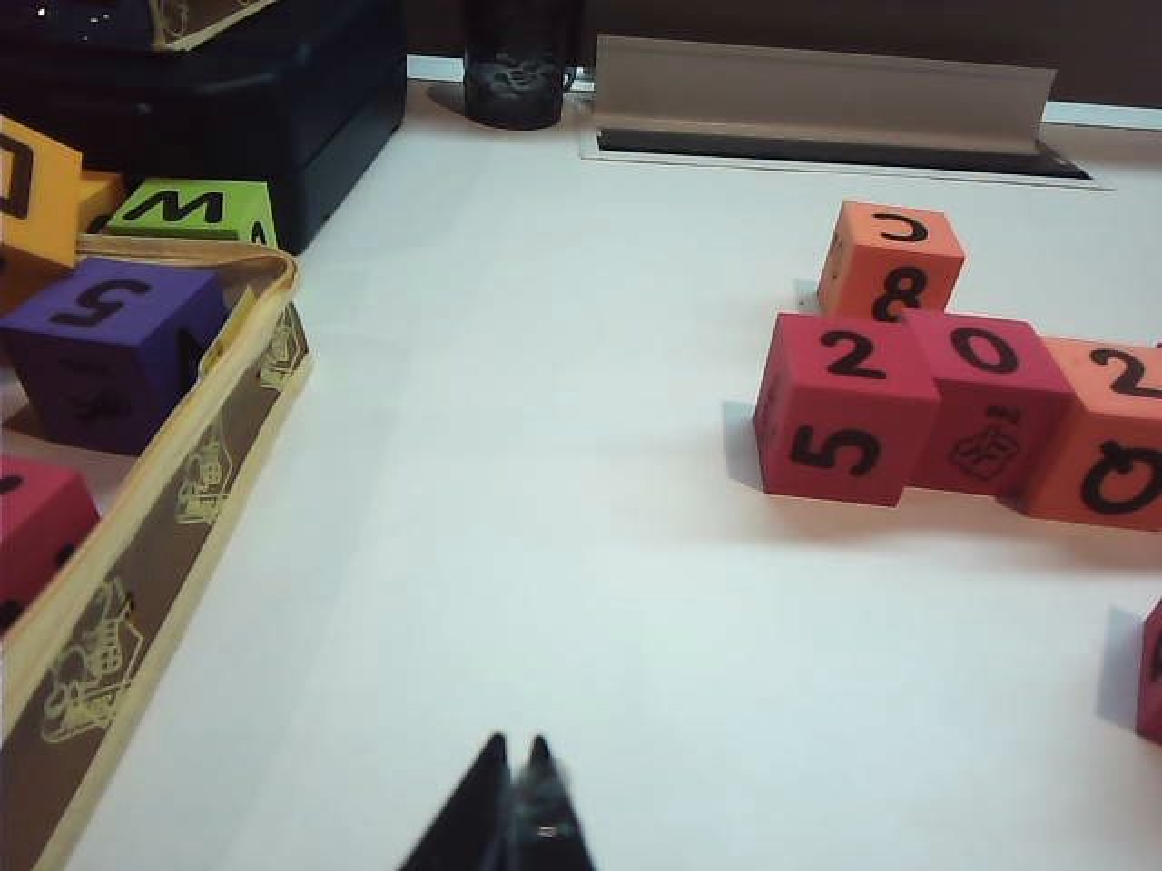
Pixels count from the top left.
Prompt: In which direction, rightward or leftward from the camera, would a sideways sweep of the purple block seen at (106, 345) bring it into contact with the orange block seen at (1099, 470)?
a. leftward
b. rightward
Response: b

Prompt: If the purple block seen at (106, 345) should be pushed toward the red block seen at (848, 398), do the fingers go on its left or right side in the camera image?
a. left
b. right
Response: a

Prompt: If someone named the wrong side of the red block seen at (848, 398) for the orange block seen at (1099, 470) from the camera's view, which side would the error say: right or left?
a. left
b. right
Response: a

